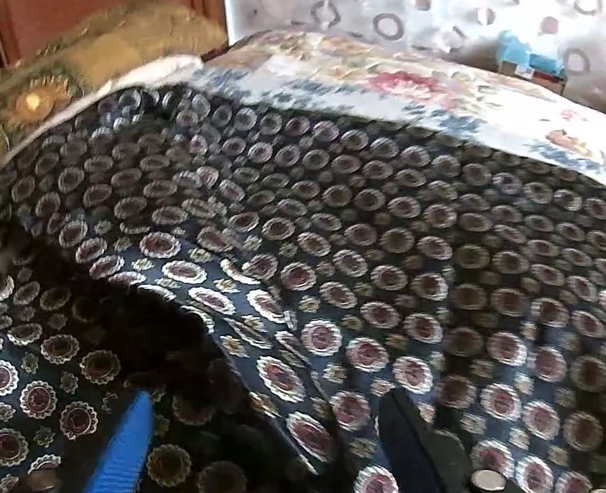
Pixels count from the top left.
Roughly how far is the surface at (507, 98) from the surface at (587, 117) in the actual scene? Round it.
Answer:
About 11 in.
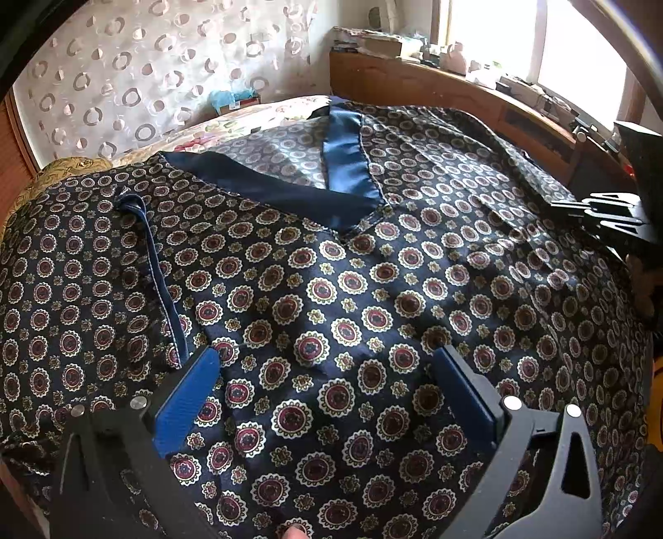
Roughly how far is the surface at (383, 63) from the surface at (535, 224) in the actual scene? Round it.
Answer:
About 68 in.
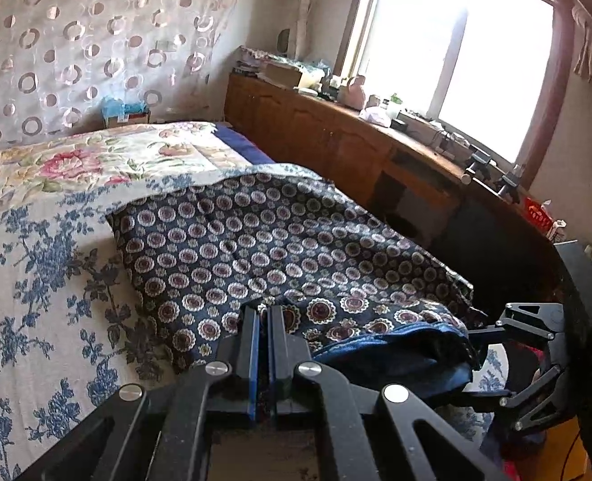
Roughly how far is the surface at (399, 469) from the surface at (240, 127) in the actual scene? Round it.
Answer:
About 87 in.
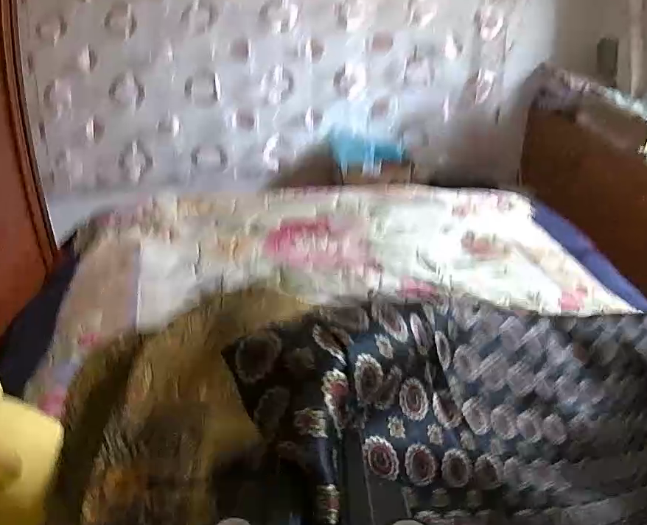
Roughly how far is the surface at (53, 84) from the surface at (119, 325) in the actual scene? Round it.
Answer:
About 58 in.
